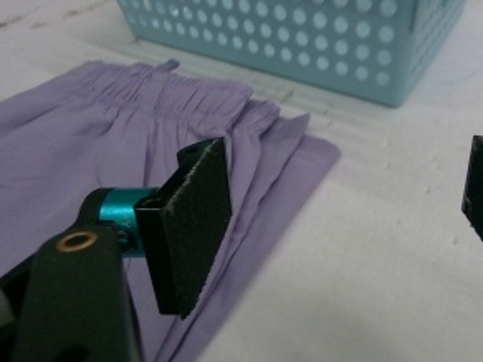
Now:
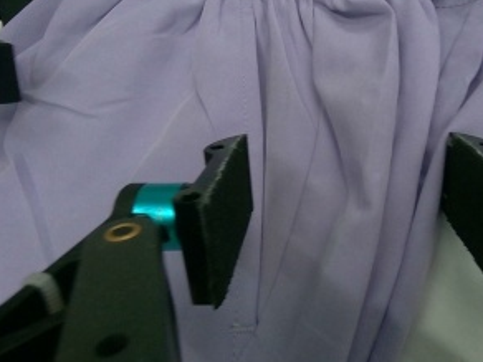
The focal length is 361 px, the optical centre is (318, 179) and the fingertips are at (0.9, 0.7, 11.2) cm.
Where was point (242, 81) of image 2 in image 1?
[132, 173]
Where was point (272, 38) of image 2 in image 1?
[157, 148]
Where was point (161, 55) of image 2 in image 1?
[74, 150]
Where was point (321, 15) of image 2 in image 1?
[190, 138]
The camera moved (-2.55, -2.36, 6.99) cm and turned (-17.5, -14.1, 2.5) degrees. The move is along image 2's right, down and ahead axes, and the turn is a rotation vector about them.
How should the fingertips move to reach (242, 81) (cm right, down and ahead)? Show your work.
Same point in image 1: (132, 173)
Lens distortion: small, but the shift is too small to rely on once the turn is undone
Depth ≈ 11.7 cm
Right of the camera = (x - centre x) × depth / focal length = (242 - 318) × 11.7 / 361 = -2.5 cm
Down from the camera = (y - centre y) × depth / focal length = (81 - 179) × 11.7 / 361 = -3.2 cm
From the fingertips = (right, down, depth) - fingertips = (-2.5, -3.2, 11.7) - (0.9, 0.7, 11.2) = (-3.4, -3.9, 0.5) cm
Between the fingers? no
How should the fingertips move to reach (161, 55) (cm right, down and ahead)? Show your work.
Same point in image 1: (74, 150)
Lens distortion: small, but the shift is too small to rely on once the turn is undone
Depth ≈ 14.0 cm
Right of the camera = (x - centre x) × depth / focal length = (161 - 318) × 14.0 / 361 = -6.1 cm
Down from the camera = (y - centre y) × depth / focal length = (55 - 179) × 14.0 / 361 = -4.8 cm
From the fingertips = (right, down, depth) - fingertips = (-6.1, -4.8, 14.0) - (0.9, 0.7, 11.2) = (-7.0, -5.5, 2.8) cm
Between the fingers? no
